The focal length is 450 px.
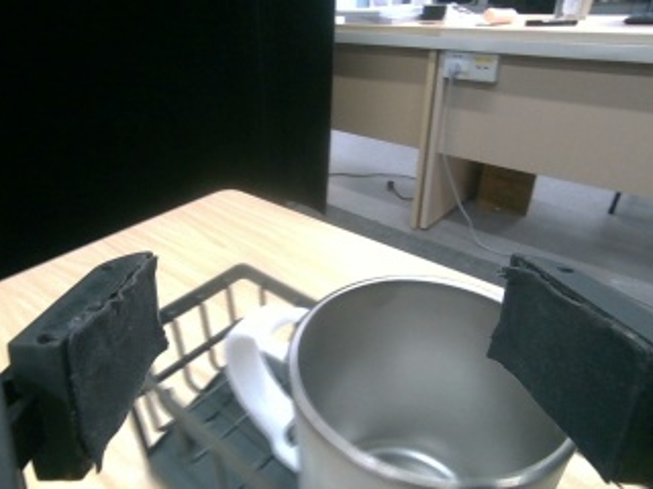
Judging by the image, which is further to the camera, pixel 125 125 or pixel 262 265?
pixel 125 125

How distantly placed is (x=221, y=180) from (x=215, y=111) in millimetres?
222

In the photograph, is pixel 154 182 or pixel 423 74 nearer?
pixel 154 182

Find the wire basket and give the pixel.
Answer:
(213, 306)

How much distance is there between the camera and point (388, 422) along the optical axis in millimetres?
204

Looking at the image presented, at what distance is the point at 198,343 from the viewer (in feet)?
1.159

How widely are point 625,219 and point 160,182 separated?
6.088 ft

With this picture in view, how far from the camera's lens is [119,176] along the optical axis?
1060mm

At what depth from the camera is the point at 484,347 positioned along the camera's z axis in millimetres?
174

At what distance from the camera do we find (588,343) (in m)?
0.077

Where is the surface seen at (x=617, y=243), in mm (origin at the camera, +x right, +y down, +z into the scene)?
(1096, -4, 1776)

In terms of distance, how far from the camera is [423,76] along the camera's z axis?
5.136 feet

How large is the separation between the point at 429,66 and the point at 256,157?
0.657 metres

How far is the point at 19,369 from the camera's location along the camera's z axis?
0.059 metres

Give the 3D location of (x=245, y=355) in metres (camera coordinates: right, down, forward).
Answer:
(-0.035, 0.048, 0.188)

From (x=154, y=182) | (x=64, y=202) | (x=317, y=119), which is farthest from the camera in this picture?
(x=317, y=119)

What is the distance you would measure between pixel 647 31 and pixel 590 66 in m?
0.140

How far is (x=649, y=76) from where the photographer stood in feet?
3.958
